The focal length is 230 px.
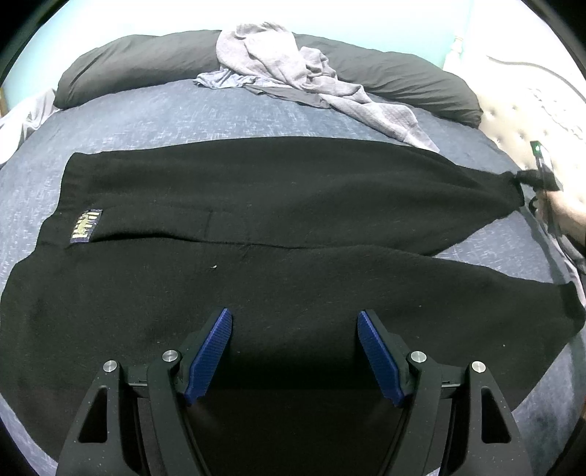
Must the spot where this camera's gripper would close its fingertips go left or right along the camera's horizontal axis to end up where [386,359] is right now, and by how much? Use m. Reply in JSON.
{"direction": "right", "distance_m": 0.036}

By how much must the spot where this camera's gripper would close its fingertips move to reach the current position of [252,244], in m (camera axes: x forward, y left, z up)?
(0.003, 0.024, 0.038)

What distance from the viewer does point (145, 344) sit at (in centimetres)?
9.6

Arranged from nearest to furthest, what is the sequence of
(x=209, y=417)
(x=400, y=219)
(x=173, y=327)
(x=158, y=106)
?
(x=209, y=417) < (x=173, y=327) < (x=400, y=219) < (x=158, y=106)

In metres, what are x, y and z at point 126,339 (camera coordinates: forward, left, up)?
(0.094, 0.094, -0.051)

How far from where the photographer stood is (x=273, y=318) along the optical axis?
113 mm

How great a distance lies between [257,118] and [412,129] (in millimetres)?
329

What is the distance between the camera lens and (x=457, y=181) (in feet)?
0.84

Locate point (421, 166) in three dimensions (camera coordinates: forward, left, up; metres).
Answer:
(0.253, -0.171, 0.112)

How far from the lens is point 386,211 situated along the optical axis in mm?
186

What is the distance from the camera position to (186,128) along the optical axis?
277 millimetres

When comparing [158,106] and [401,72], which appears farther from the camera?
[401,72]

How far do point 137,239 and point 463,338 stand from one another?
245 millimetres

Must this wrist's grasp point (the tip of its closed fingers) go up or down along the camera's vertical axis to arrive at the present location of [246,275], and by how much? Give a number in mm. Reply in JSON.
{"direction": "up", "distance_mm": 21}

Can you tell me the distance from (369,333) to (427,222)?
0.510 feet

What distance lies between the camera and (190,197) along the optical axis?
0.16m

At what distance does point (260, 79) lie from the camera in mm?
456

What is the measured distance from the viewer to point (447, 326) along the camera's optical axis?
0.422ft

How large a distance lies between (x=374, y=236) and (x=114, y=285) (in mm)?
185

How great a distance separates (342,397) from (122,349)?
0.12m

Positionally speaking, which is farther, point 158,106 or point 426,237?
point 158,106

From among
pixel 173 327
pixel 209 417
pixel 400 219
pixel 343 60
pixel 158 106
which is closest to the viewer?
pixel 209 417

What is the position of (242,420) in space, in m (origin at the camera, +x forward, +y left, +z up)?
(0.086, 0.025, -0.084)

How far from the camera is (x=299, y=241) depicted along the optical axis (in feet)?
0.47

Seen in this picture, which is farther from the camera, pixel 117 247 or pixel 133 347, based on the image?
pixel 117 247

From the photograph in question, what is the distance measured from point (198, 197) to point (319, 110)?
1.251ft

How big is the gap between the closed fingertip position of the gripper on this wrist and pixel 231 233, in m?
0.06
